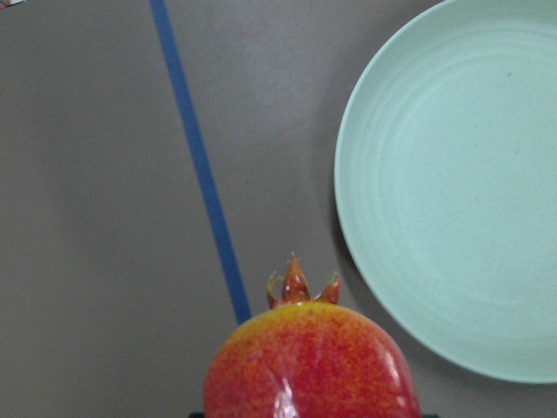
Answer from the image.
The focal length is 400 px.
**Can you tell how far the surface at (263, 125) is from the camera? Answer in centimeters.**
27.0 cm

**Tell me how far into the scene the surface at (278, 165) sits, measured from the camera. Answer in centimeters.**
26.7 cm

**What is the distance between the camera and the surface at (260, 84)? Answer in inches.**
10.8 in

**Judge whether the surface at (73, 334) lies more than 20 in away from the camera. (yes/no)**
No

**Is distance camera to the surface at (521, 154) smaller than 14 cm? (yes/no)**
No

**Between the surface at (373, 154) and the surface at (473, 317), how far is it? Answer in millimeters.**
114 mm

